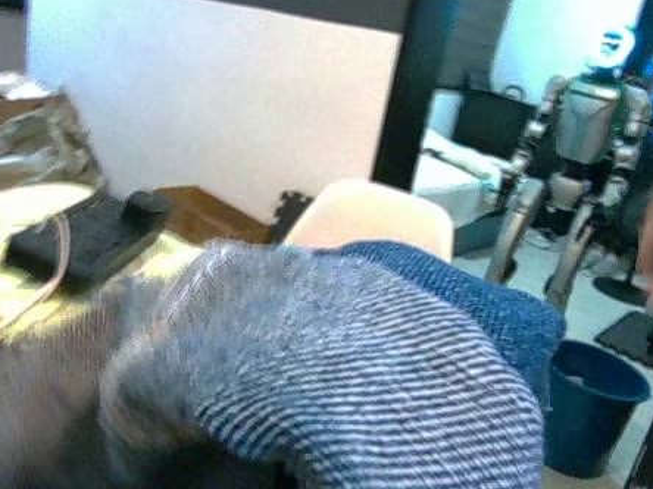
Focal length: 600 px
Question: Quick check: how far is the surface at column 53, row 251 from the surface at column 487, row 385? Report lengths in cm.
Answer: about 60.1 centimeters

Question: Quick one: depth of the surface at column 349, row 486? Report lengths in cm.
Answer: about 6.8 centimeters

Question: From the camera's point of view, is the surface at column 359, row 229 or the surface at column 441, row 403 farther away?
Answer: the surface at column 359, row 229

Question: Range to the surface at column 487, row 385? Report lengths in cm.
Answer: about 7.0 centimeters

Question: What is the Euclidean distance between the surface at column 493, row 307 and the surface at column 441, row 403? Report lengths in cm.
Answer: about 2.4 centimeters

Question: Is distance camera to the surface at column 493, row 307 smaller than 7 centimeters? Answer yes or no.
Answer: no

